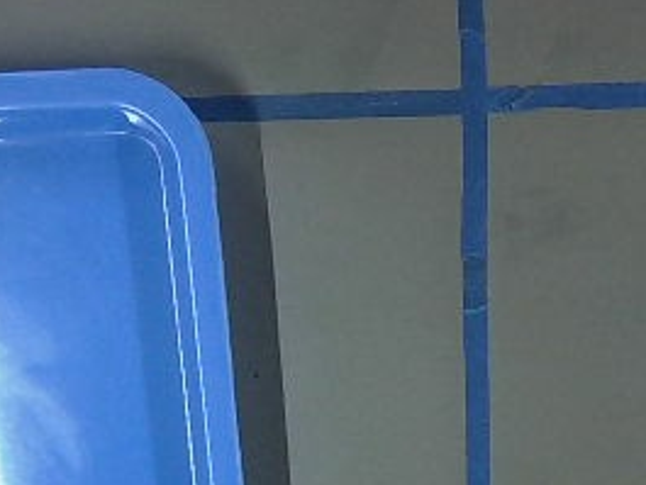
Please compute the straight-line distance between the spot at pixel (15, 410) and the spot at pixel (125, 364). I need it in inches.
2 in
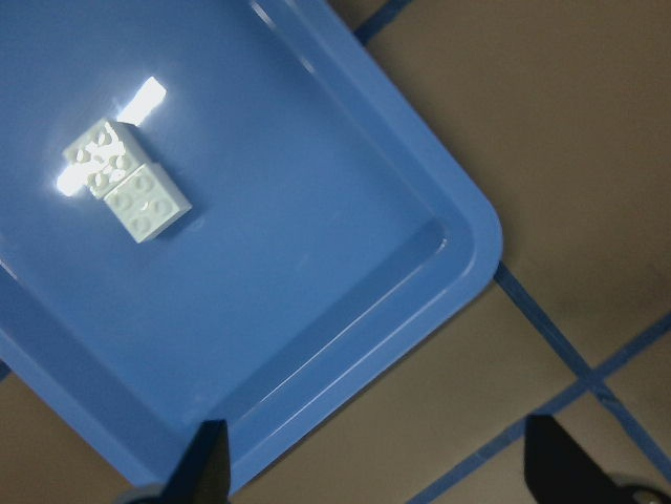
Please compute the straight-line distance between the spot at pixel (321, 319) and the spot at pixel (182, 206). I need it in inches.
4 in
